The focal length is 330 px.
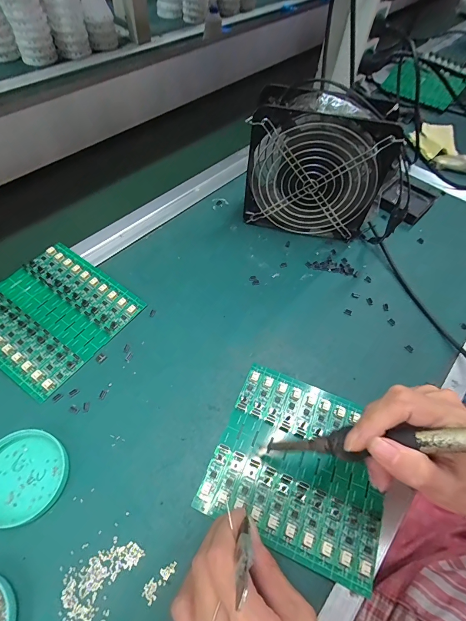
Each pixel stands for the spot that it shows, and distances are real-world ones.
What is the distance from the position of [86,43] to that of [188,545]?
88.4 centimetres

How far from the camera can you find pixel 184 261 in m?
0.40

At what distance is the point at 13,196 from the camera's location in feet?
1.60

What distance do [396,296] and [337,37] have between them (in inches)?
14.83

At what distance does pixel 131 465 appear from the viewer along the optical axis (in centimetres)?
27.2

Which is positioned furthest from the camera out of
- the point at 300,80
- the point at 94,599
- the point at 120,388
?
the point at 300,80

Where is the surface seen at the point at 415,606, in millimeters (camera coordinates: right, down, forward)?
(176, 285, 316)

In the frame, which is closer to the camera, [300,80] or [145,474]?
[145,474]

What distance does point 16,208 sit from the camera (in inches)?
19.35

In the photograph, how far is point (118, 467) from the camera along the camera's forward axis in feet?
0.89

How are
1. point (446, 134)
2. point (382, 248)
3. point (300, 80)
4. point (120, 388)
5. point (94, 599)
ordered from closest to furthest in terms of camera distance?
point (94, 599), point (120, 388), point (382, 248), point (446, 134), point (300, 80)

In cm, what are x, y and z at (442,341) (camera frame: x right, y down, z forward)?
(22.6, 3.3, 35.4)

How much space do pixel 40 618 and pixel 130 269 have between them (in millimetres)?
300

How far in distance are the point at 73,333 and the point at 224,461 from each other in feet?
0.64

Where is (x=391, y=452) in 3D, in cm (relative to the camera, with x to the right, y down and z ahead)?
(9.4, 8.4, 19.4)

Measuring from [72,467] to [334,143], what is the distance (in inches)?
15.06

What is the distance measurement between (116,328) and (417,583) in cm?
40.3

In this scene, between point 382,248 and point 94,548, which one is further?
point 382,248

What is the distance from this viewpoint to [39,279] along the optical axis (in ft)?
1.18

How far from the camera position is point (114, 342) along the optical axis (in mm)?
330

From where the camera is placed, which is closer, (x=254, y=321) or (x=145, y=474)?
(x=145, y=474)

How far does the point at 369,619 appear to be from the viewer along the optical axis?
0.34 meters

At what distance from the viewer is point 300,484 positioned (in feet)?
0.88
